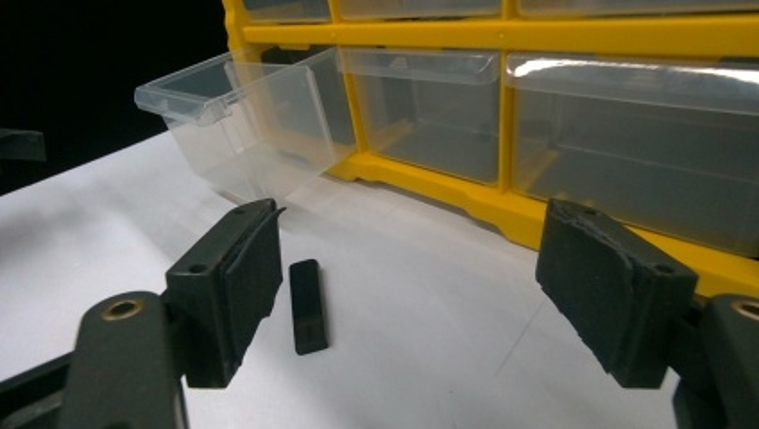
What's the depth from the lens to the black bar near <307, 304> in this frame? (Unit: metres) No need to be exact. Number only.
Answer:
0.21
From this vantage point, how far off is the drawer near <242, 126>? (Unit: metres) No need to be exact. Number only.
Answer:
0.23
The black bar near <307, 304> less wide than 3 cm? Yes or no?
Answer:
Yes.
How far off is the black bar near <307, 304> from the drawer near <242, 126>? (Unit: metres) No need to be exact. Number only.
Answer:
0.11
